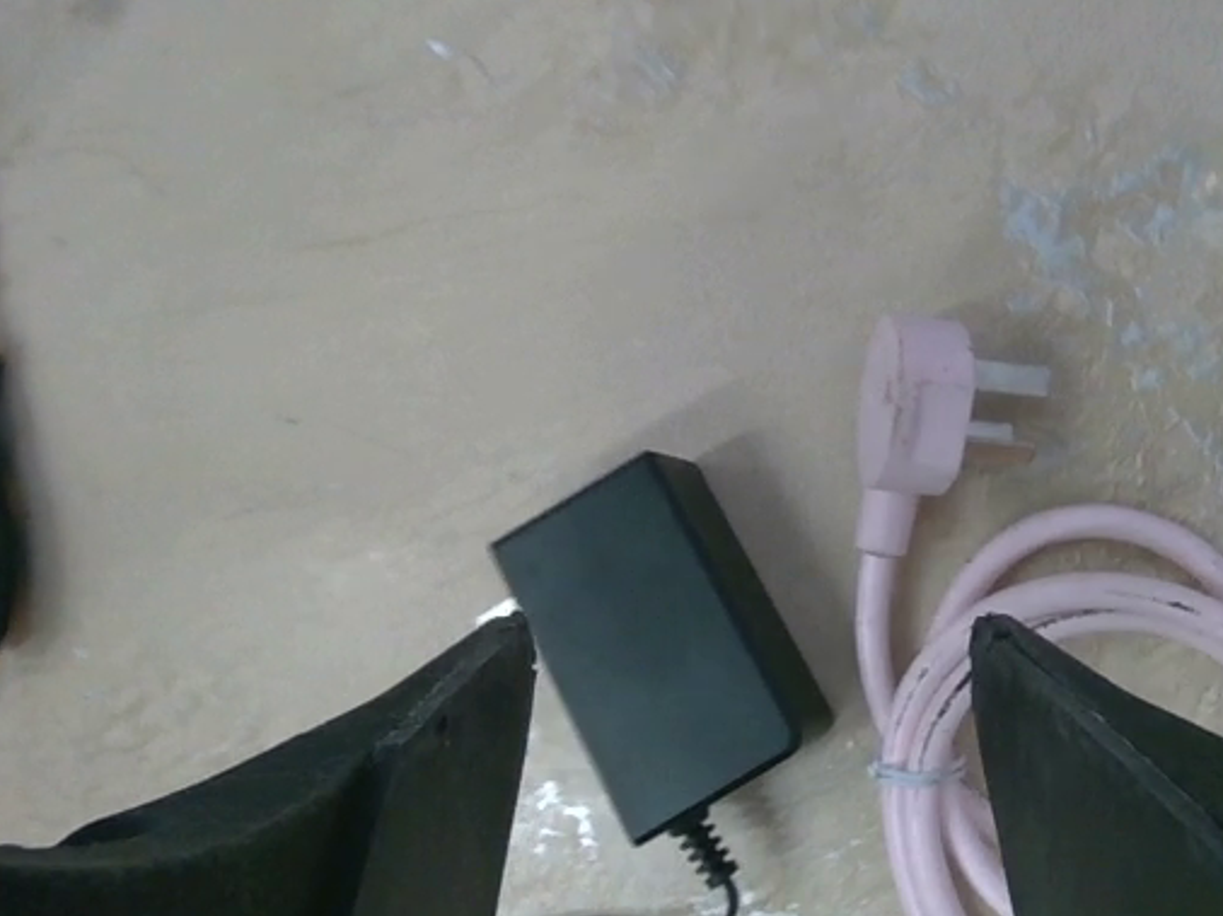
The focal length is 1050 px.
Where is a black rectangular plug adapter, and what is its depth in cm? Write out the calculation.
Location: (665, 641)
Endpoints: (578, 493), (738, 788)
Span in the image = sqrt((738 - 578)^2 + (788 - 493)^2) = 336 px
Real span ≈ 7.0 cm
Depth = focal length * real span / span in the image = 1050 * 7.0 / 336 = 21.9 cm
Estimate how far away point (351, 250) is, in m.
0.292
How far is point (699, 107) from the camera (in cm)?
26.1
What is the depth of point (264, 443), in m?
0.296
